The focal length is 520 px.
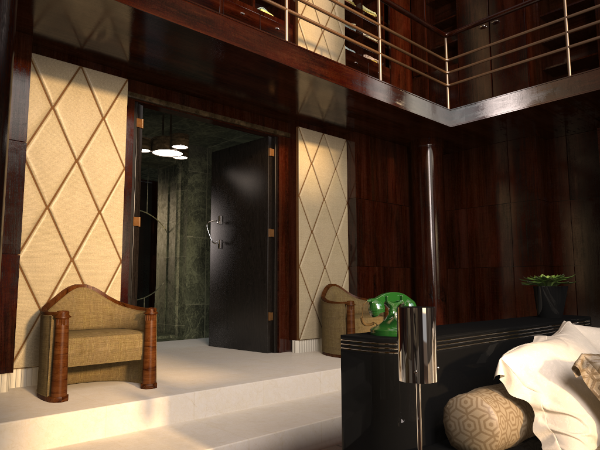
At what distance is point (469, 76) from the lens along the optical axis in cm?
520

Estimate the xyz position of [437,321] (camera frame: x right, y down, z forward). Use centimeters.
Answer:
(125, 88, 474)

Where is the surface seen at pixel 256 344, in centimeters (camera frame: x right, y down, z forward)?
(-35, 97, 424)

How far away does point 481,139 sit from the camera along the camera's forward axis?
16.4ft

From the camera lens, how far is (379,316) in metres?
4.20

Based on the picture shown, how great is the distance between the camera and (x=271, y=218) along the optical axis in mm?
4309

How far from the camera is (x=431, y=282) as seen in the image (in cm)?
478

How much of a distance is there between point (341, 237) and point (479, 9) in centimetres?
273

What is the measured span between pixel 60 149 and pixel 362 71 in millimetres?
3094

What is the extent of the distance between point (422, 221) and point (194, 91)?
241 cm

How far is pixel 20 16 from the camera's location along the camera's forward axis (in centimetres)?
269

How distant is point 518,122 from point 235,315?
2.94 meters

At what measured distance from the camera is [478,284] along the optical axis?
16.9 ft

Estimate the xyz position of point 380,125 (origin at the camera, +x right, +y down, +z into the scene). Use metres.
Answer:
(0.71, -0.87, 4.55)

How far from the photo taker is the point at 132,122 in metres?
3.49

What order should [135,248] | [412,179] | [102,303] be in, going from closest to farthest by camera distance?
[102,303]
[135,248]
[412,179]

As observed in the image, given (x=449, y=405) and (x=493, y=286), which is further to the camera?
(x=493, y=286)

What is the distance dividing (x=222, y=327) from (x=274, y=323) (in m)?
0.61

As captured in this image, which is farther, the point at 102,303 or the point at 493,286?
the point at 493,286

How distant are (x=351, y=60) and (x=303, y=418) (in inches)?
138

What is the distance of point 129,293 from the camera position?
3.39 meters

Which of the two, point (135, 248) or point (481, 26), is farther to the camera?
point (481, 26)

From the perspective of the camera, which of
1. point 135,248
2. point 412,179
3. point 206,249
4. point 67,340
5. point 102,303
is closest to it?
point 67,340
